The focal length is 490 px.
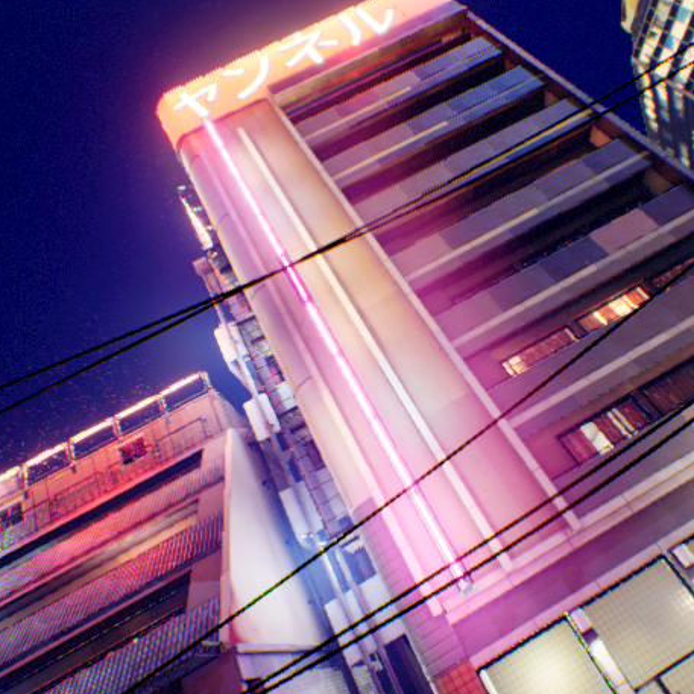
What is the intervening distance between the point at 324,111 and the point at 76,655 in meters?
24.0

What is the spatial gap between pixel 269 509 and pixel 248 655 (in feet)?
28.0

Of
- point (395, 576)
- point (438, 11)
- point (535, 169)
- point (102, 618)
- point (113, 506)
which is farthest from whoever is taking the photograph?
point (438, 11)

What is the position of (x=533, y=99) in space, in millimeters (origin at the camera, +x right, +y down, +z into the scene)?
(8254, -10753, 21323)

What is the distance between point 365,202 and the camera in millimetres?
19203

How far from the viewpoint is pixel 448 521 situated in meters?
12.2

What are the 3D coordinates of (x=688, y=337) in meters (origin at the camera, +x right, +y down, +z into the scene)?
(9.79, -0.27, 12.91)

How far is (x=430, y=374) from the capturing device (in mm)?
14679

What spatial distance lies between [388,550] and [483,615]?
282 cm

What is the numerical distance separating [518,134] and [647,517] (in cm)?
1494

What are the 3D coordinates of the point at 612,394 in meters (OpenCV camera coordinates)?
(8.18, 1.44, 13.99)

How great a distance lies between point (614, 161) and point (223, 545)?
60.9ft

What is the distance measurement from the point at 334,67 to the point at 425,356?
53.2 ft

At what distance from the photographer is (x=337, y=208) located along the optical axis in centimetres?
1965

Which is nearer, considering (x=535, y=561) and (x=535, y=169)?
(x=535, y=561)

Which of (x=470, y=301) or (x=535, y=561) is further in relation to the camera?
(x=470, y=301)

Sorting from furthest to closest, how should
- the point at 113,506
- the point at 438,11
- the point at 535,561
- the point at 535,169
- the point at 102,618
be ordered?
1. the point at 438,11
2. the point at 113,506
3. the point at 535,169
4. the point at 102,618
5. the point at 535,561

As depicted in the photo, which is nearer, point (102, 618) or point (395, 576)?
point (395, 576)

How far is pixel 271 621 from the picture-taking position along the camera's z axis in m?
14.0

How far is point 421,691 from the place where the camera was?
16.5m

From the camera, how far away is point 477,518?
1175cm

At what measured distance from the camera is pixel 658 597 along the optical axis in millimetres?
15779

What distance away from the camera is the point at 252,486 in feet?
64.7
